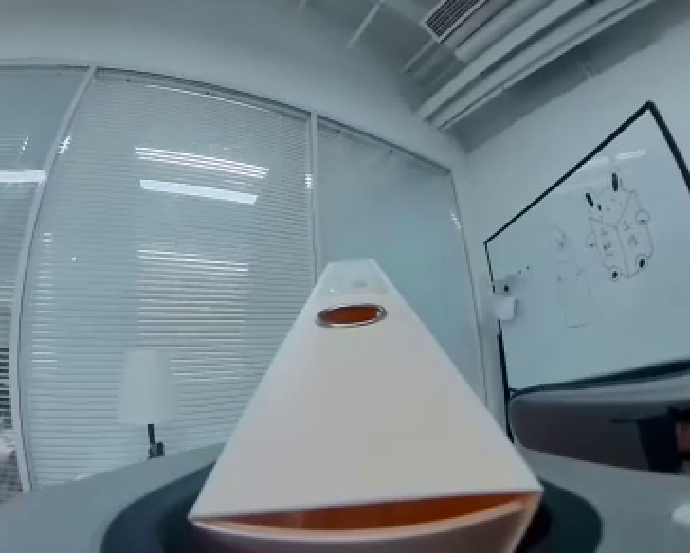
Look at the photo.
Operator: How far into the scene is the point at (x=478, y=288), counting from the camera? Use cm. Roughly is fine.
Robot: That's 171cm.
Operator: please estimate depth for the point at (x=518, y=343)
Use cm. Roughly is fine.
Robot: Its depth is about 127cm.
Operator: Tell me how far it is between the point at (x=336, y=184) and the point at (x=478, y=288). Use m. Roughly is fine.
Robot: roughly 1.09m
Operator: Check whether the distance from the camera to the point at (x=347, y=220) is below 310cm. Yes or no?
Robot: yes
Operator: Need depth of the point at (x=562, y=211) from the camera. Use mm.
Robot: Looks like 942mm.
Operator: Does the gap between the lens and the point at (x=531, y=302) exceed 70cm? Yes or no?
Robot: yes
